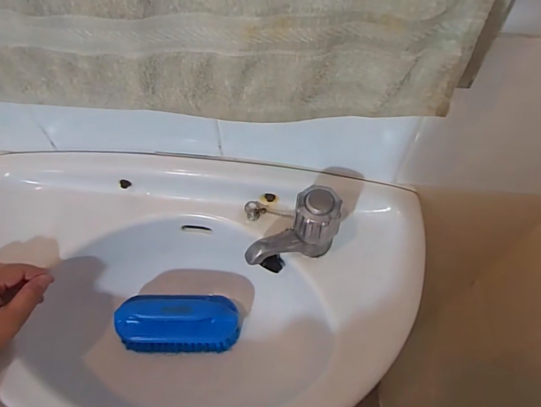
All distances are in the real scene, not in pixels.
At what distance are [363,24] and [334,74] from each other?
0.043 metres

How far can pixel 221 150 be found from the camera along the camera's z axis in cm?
45.4

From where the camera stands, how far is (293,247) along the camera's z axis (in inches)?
16.71

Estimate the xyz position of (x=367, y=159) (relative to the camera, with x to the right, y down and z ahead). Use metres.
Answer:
(0.107, -0.049, 0.446)

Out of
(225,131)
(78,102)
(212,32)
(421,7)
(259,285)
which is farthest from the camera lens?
(259,285)

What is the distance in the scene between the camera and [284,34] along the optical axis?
0.269 meters

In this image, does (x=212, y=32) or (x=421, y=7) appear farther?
(x=212, y=32)

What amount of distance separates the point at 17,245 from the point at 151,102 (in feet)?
0.857

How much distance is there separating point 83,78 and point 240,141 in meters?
0.176

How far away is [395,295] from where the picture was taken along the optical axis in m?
0.414

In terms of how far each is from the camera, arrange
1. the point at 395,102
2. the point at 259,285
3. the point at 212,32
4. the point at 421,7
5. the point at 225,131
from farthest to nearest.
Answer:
the point at 259,285 > the point at 225,131 > the point at 395,102 > the point at 212,32 > the point at 421,7

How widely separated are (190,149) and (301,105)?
192 millimetres

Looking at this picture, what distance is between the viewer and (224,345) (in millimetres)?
500

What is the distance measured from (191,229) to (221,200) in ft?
0.190

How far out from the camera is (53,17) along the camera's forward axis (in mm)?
280

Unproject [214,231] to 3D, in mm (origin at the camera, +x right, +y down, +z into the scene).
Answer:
(-70, 34, 502)

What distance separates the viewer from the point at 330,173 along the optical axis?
1.533 feet

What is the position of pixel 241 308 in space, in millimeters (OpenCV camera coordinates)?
(-39, 140, 543)

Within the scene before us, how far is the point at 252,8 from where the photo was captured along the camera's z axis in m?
0.251

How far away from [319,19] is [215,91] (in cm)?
10.2

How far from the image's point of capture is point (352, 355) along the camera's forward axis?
1.271 feet

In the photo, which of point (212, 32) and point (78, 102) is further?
point (78, 102)

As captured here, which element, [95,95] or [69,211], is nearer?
[95,95]
